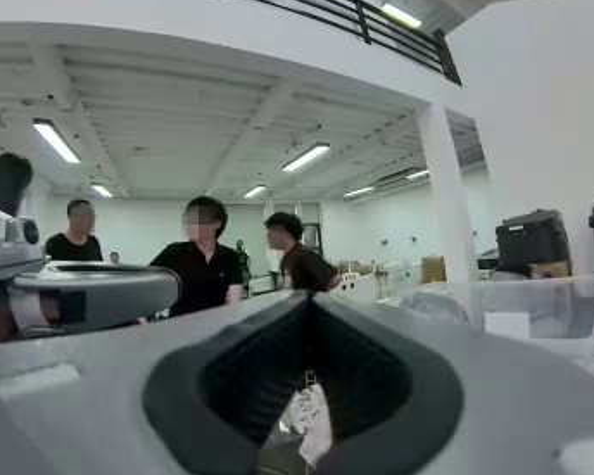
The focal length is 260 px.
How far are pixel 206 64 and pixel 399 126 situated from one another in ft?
8.288

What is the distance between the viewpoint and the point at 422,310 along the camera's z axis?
0.919 meters

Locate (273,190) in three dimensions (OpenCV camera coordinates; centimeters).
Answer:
(-51.9, -101.0, 568.3)

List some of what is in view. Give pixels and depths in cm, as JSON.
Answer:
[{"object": "bin", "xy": [536, 311], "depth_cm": 63.0}]

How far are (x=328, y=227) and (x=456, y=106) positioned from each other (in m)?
3.736

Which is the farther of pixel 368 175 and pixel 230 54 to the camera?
pixel 368 175

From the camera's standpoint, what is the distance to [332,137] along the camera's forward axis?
3508mm

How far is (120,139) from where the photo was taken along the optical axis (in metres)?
2.904

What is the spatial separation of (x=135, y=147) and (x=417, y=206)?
5814mm

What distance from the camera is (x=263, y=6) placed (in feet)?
4.564

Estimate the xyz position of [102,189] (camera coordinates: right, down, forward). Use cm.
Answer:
(-355.1, -69.6, 414.5)

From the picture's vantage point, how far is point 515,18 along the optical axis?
1719 mm

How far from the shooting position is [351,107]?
8.643ft

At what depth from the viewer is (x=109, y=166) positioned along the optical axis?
3628 mm

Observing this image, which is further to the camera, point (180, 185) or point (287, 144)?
point (180, 185)

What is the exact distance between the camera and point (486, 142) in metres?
2.492

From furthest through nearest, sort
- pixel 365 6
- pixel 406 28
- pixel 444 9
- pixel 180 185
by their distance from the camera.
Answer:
pixel 180 185 > pixel 444 9 > pixel 406 28 > pixel 365 6

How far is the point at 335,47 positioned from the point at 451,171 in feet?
5.181
